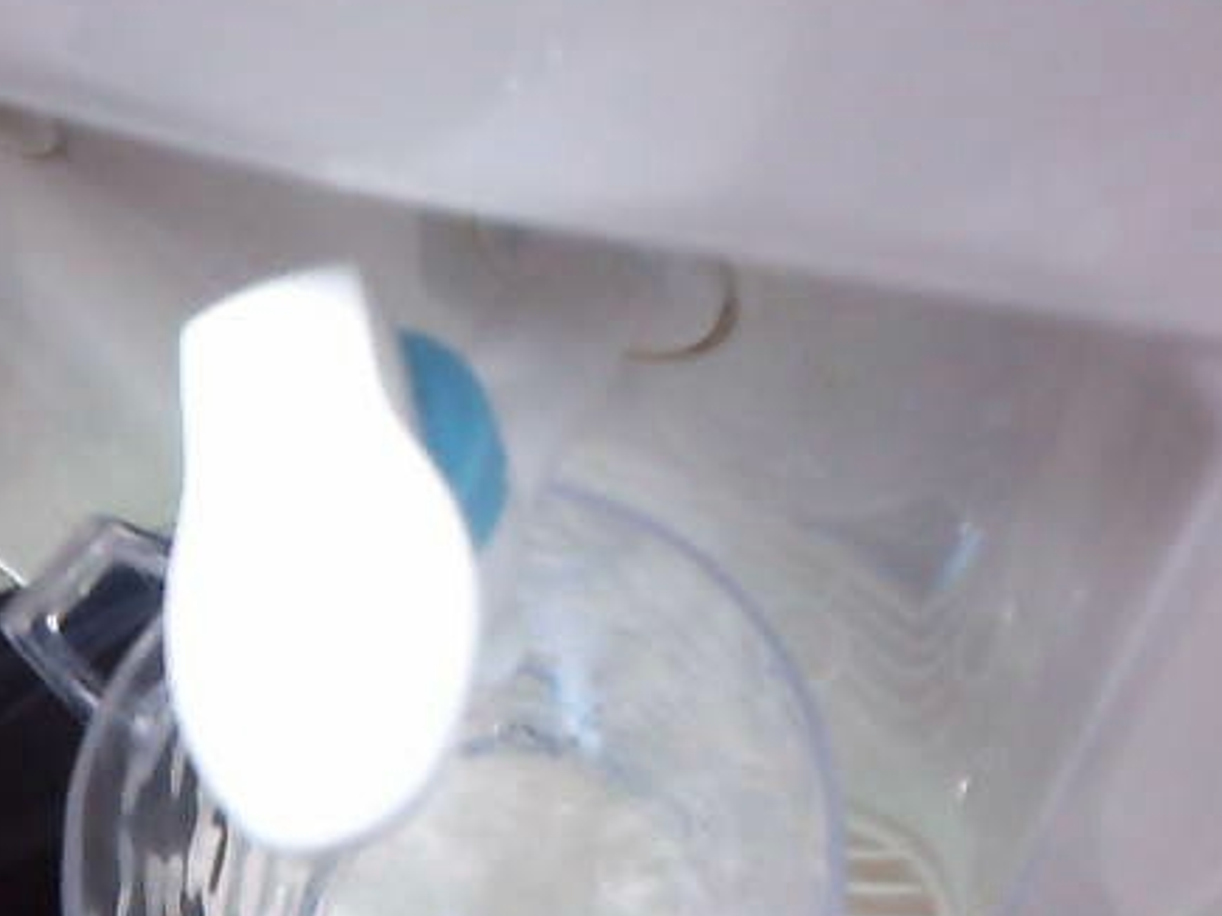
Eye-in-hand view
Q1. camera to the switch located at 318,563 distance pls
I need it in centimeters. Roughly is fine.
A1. 8

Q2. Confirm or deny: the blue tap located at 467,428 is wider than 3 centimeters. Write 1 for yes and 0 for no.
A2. 0

